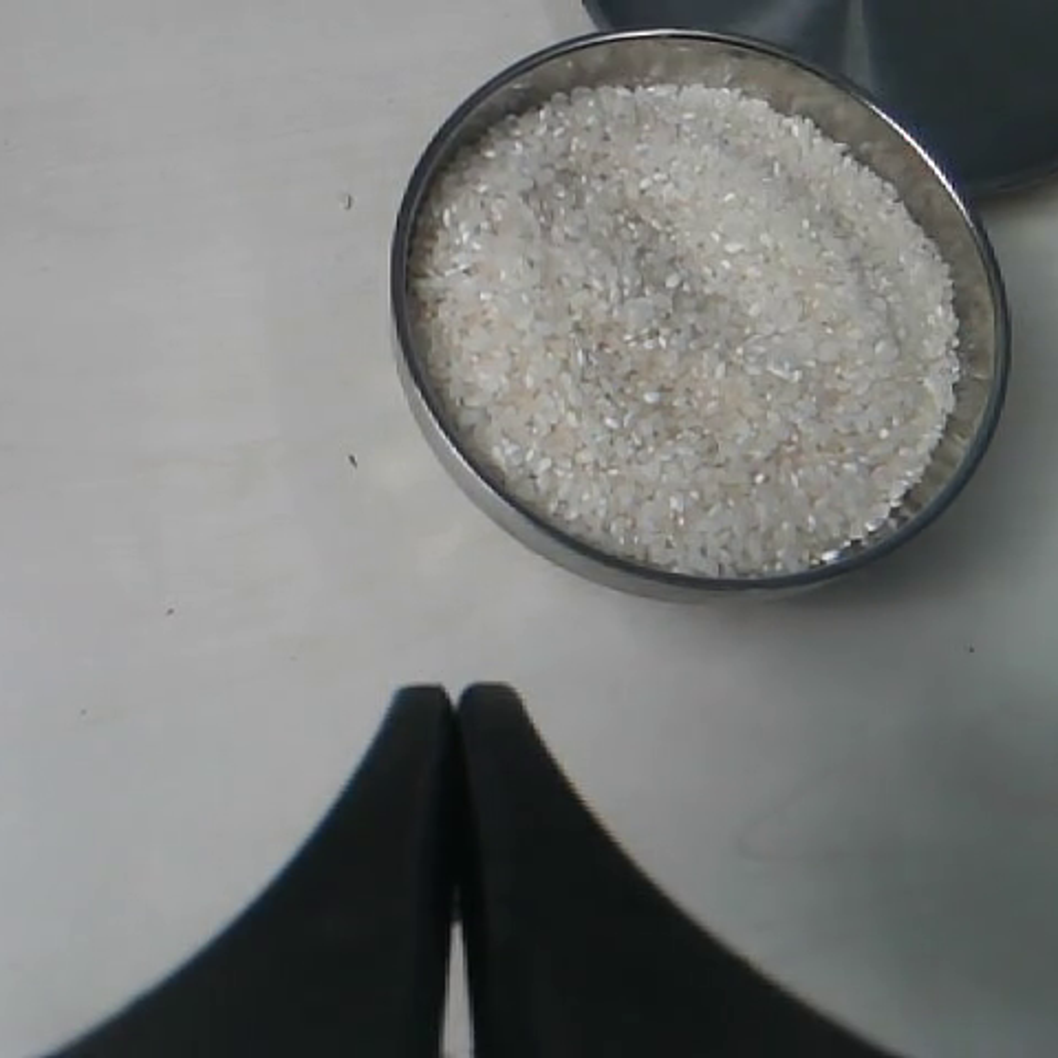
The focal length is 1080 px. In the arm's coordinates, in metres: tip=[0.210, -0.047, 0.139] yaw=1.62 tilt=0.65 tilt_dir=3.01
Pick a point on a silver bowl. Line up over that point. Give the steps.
Silver bowl: at (644, 56)
Where the gripper would land: (361, 783)
Offset right in the image ≈ 0.061 m
Offset up in the image ≈ 0.170 m
Image right, in the arm's axes = (cos(yaw), sin(yaw)) = (cos(1.62), sin(1.62)) = (-0.049, 0.999)
Image up, in the arm's axes = (-sin(yaw), cos(yaw)) = (-0.999, -0.049)
Move = offset right × image right + offset up × image up = 0.061 × (-0.049, 0.999) + 0.170 × (-0.999, -0.049) = (-0.173, 0.053) m
New position = tip + move = (0.210, -0.047) + (-0.173, 0.053) = (0.037, 0.006) m
Distance to move = √((-0.173)² + 0.053²) = 0.181 m
Already lined up (within 0.02 m)? 0.181 ≥ 0.02, so no
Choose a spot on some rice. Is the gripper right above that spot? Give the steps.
Rice: at (682, 309)
Where the gripper would land: (361, 783)
Offset right in the image ≈ 0.067 m
Offset up in the image ≈ 0.104 m
Image right, in the arm's axes = (cos(yaw), sin(yaw)) = (cos(1.62), sin(1.62)) = (-0.049, 0.999)
Image up, in the arm's axes = (-sin(yaw), cos(yaw)) = (-0.999, -0.049)
Move = offset right × image right + offset up × image up = 0.067 × (-0.049, 0.999) + 0.104 × (-0.999, -0.049) = (-0.107, 0.062) m
New position = tip + move = (0.210, -0.047) + (-0.107, 0.062) = (0.103, 0.015) m
Distance to move = √((-0.107)² + 0.062²) = 0.124 m
Lined up (within 0.02 m)? 0.124 ≥ 0.02, so no
